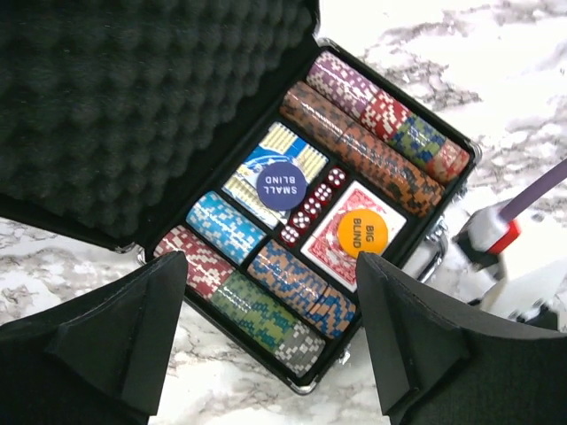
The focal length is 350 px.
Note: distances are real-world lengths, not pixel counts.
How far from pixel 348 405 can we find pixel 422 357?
0.302 meters

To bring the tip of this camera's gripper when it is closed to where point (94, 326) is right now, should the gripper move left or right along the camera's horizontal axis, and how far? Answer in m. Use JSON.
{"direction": "left", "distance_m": 0.036}

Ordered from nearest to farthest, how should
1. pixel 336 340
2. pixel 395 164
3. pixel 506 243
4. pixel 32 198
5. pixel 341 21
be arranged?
pixel 506 243, pixel 32 198, pixel 336 340, pixel 395 164, pixel 341 21

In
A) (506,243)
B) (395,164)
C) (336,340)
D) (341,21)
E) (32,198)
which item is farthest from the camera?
(341,21)

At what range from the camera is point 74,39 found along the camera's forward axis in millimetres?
185

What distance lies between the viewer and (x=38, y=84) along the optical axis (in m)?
0.183

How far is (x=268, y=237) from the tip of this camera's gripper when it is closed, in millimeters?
185

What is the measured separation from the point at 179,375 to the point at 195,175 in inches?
7.74

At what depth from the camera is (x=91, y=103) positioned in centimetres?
21.5

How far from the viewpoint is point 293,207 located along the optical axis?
0.329m

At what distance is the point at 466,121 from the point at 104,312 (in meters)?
0.414

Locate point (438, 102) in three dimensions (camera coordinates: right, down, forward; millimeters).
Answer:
(172, -130, 392)

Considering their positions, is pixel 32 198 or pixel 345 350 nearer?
pixel 32 198

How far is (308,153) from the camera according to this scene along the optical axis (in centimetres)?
34.8

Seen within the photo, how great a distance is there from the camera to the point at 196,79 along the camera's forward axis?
276mm

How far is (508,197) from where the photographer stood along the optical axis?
375 mm

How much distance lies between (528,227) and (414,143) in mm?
164

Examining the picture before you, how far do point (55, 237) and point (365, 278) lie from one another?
1.149 feet

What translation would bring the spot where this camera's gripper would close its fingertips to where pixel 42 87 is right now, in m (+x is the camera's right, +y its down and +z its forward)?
(-0.125, -0.089, 0.036)

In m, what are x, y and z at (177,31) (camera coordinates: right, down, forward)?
(-0.074, -0.126, 0.233)

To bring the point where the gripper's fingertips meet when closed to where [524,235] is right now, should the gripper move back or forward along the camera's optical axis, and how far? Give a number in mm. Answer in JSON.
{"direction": "forward", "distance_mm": 42}

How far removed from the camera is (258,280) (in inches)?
12.68

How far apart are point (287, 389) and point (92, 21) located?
1.092 feet

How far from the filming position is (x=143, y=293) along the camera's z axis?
10.2 cm

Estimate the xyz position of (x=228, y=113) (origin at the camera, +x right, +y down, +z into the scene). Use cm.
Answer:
(-5.5, -9.8, 33.0)

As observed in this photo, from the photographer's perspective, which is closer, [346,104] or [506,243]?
[506,243]

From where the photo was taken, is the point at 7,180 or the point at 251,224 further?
the point at 251,224
